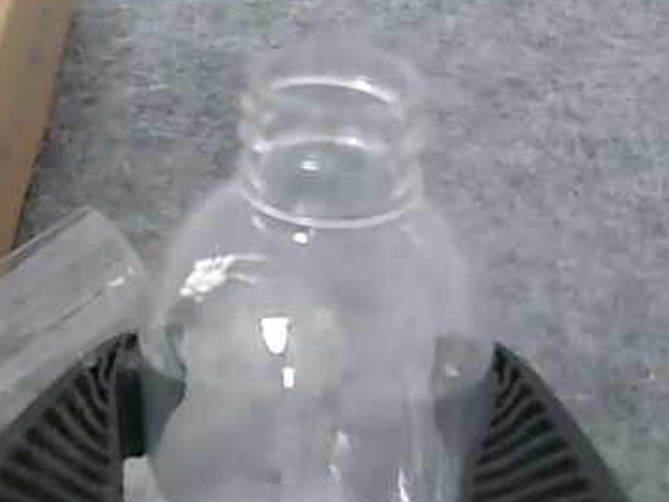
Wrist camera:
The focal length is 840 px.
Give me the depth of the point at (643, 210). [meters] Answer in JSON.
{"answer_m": 0.298}
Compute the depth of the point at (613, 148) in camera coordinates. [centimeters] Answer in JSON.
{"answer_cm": 31.5}
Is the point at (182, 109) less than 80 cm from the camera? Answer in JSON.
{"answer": true}
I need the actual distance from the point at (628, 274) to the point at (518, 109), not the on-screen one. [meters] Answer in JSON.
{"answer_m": 0.081}
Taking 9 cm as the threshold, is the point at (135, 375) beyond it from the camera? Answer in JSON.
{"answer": true}
